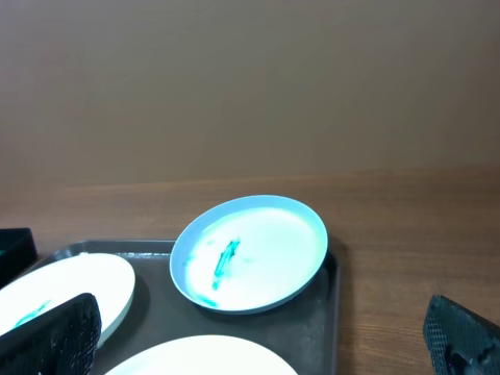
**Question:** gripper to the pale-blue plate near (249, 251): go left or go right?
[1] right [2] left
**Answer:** 2

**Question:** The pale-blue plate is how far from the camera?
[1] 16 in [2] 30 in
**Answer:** 1

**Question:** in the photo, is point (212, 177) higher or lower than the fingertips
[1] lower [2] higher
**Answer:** 2

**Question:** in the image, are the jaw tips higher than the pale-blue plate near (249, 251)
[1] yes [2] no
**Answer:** 2

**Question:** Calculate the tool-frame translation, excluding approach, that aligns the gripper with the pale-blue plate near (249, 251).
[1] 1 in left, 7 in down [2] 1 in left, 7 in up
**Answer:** 1

